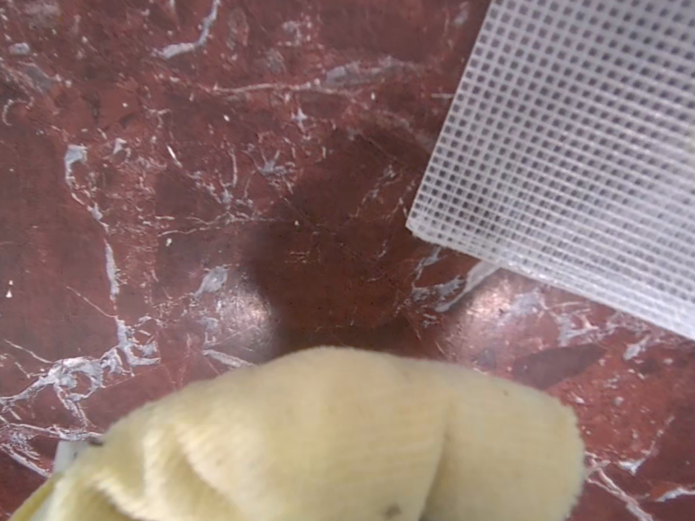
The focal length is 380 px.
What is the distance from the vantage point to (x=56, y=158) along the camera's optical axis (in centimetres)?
14.6

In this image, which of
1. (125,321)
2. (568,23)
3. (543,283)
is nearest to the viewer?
(568,23)

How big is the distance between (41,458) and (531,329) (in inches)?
10.22

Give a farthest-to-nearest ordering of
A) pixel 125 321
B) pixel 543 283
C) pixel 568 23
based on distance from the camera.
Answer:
pixel 125 321, pixel 543 283, pixel 568 23

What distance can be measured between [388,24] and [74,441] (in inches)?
9.19

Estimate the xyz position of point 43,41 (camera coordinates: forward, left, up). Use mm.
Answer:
(133, 102, 68)

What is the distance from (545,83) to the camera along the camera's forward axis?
0.356 ft

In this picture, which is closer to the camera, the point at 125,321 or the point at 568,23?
the point at 568,23

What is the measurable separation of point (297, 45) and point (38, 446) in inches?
9.27

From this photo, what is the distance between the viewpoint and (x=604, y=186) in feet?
0.371

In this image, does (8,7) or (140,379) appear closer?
(8,7)

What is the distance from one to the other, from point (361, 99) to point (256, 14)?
38 mm

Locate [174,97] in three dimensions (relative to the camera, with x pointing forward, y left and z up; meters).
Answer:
(0.130, 0.057, 0.050)

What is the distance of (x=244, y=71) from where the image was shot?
0.406ft

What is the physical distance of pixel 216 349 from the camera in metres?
0.161

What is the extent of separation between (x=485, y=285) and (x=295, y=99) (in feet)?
0.275

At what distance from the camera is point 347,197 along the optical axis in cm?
13.0

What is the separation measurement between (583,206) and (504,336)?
47mm

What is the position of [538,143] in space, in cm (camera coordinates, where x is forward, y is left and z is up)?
(11.4, -5.6, 3.2)

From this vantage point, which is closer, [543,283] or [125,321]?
[543,283]

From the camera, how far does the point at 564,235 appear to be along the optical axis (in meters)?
0.120

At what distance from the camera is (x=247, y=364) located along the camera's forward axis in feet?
0.525

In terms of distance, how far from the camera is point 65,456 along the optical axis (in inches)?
7.98
